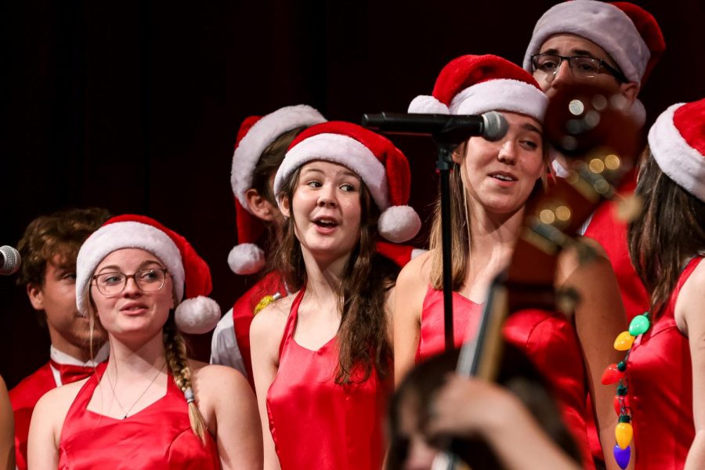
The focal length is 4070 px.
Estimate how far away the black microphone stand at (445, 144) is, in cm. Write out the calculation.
Edge pixels: (457, 116), (445, 349)
Real size across the view ≈ 35.2 cm
Apparent size = √((457 - 445)² + (349 - 116)²) = 233 px
Depth = focal length × real size / apparent size = 4070 × 35.2 / 233 = 614.9 cm
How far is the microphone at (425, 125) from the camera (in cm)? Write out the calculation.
Edge pixels: (363, 126), (508, 125)
Real size across the view ≈ 21.9 cm
Apparent size = √((508 - 363)² + (126 - 125)²) = 145 px
Depth = focal length × real size / apparent size = 4070 × 21.9 / 145 = 614.7 cm
